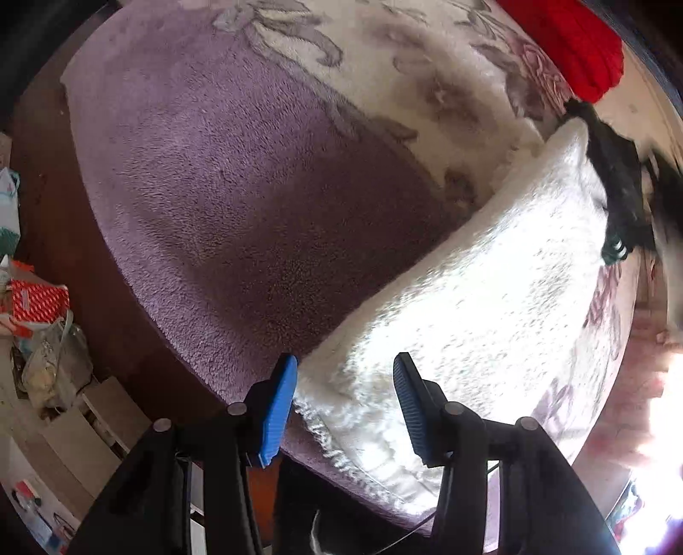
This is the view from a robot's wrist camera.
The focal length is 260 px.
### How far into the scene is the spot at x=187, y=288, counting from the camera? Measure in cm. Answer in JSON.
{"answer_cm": 18.1}

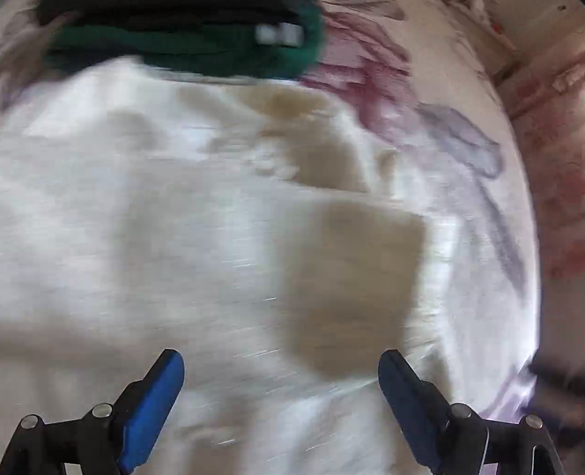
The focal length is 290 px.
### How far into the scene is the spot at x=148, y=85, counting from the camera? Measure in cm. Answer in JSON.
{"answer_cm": 20.7}

